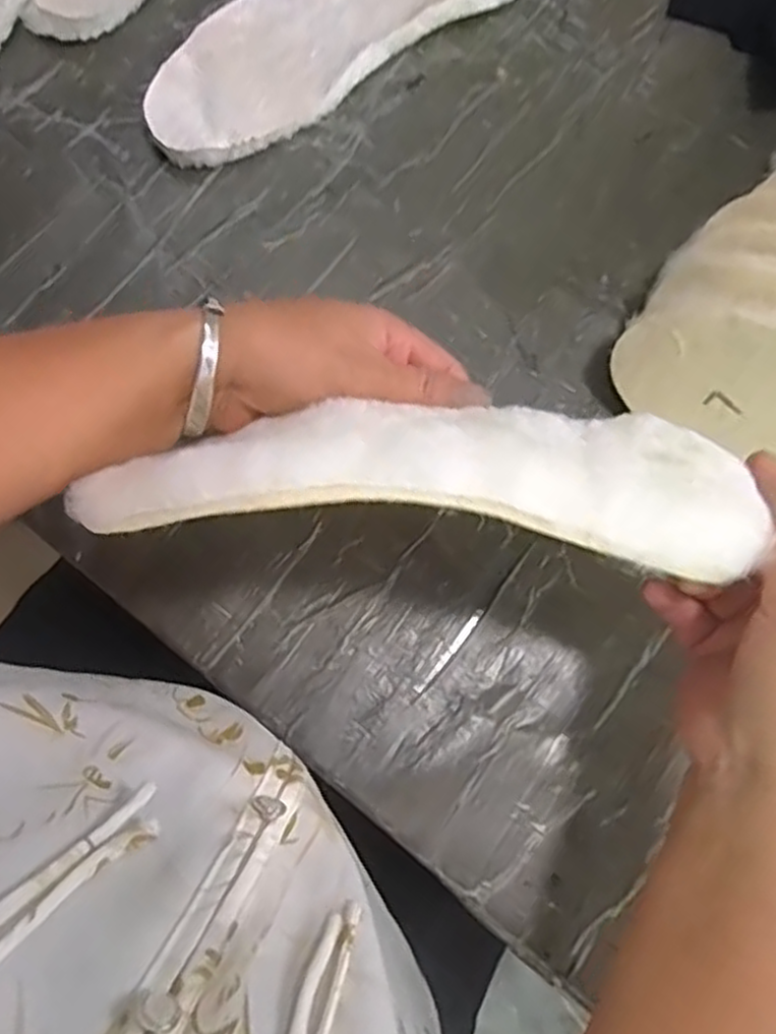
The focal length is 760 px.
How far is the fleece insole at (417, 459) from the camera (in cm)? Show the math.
Opposite edges: (73, 482), (773, 544)
Physical size ≈ 26.8 cm
Size in pixels = √((773 − 73)² + (544 − 482)²) = 703 px
Distance = focal length × physical size ÷ size in pixels = 760 × 26.8 ÷ 703 = 29.0 cm
